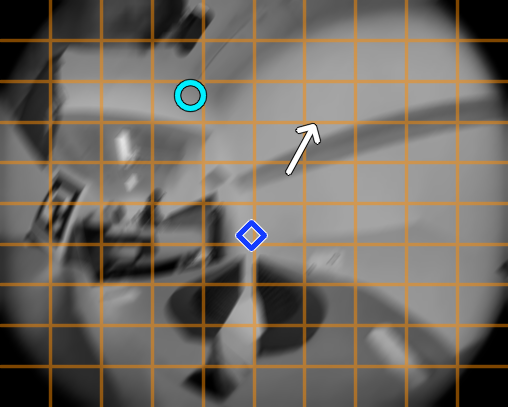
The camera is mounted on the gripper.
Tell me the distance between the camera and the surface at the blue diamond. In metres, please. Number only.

1.46

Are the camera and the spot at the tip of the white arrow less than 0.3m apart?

no

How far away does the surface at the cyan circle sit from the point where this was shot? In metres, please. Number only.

1.22

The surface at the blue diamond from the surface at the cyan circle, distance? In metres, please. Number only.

2.07

